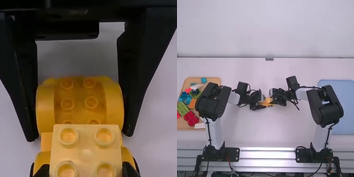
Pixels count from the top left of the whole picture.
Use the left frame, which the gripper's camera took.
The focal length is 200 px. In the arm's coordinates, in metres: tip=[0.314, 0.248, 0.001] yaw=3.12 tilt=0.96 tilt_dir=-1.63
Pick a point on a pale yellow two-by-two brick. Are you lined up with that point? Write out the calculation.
Pale yellow two-by-two brick: at (86, 151)
Spot straight below the gripper: (85, 175)
Gap right in the picture: about 0.000 m
Gap up in the picture: about 0.009 m
Picture right, in the arm's axes = (cos(yaw), sin(yaw)) = (cos(3.12), sin(3.12)) = (-1.000, 0.022)
Picture up, in the arm's axes = (-sin(yaw), cos(yaw)) = (-0.022, -1.000)
Move = gap right * picture right + gap up * picture up = 0.000 * (-1.000, 0.022) + 0.009 * (-0.022, -1.000) = (0.000, -0.009) m
Target = tip + move = (0.314, 0.248) + (0.000, -0.009) = (0.314, 0.239) m
Length of the move = sqrt(0.000^2 + (-0.009)^2) = 0.009 m
Lined up (within 0.02 m)? 0.009 < 0.02, so yes
